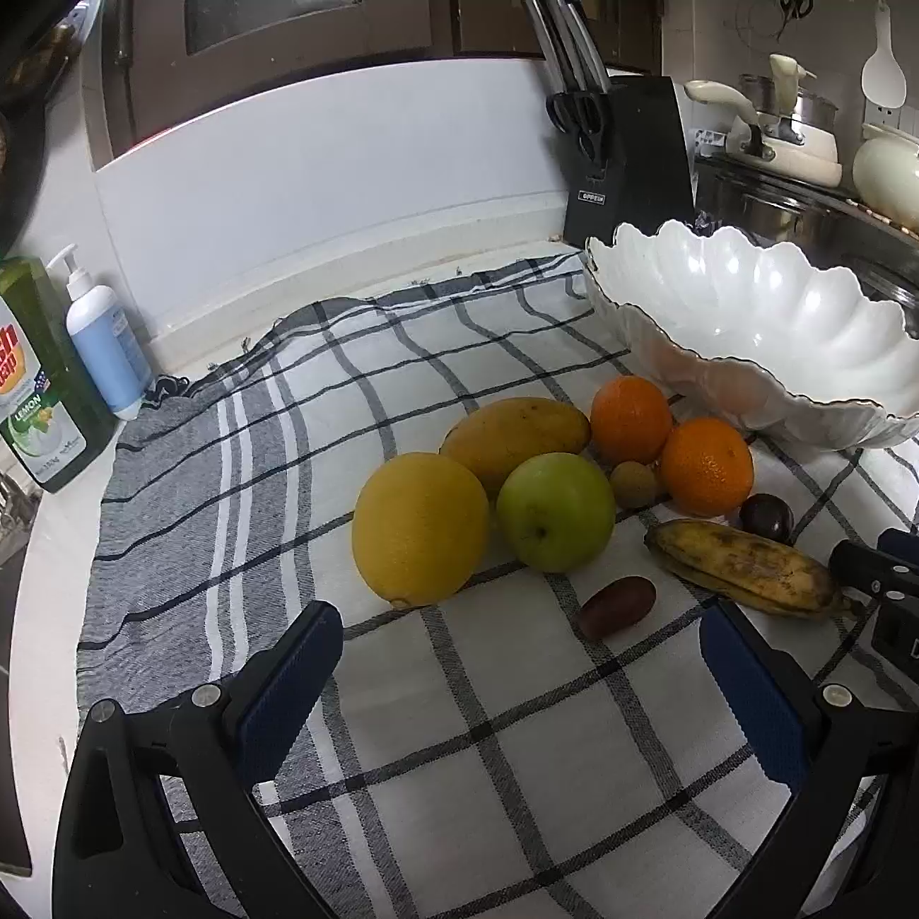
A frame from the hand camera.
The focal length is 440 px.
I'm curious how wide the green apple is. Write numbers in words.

Two inches.

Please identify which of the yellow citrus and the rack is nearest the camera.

The yellow citrus.

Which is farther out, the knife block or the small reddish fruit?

The knife block.

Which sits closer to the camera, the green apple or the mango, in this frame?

The green apple.

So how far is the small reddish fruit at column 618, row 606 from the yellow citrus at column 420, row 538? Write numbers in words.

Three inches.

